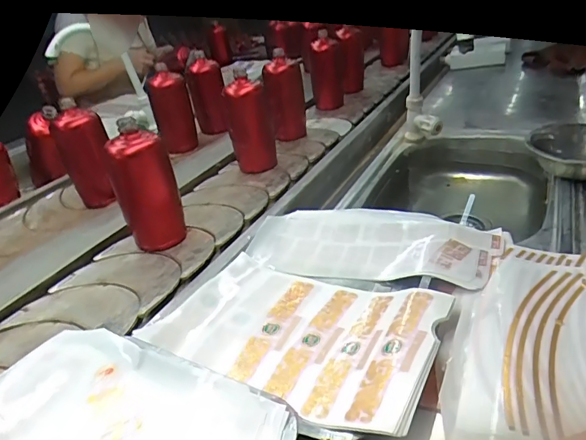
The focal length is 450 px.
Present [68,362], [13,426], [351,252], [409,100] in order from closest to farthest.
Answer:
[13,426], [68,362], [351,252], [409,100]

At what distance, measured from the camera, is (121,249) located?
73.9cm

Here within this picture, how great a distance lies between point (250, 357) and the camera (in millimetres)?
486

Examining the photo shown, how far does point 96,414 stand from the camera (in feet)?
1.334

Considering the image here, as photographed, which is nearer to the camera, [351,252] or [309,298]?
[309,298]

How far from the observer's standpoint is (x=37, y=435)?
0.395 m

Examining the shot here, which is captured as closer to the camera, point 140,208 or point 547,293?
point 547,293

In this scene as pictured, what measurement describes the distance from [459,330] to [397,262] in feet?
0.446

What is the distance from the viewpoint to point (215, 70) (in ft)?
3.788

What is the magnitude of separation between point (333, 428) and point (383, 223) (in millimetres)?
326

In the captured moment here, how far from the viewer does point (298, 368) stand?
46.2 centimetres

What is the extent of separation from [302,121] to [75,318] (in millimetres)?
633

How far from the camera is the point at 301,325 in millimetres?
521

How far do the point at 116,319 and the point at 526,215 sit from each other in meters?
0.694

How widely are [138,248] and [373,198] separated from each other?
0.513 meters

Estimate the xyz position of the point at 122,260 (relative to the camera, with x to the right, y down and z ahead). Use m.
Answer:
(-0.251, 0.060, 0.698)

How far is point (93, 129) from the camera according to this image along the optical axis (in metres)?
0.835

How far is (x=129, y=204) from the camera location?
68.3 cm

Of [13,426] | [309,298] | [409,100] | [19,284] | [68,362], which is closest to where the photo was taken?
[13,426]

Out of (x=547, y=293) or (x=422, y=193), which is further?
(x=422, y=193)

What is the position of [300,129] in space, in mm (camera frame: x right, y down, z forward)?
(17, -206, 1042)

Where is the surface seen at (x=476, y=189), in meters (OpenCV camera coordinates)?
(0.356, -0.059, 0.854)

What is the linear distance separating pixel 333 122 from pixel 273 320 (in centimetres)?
72.4
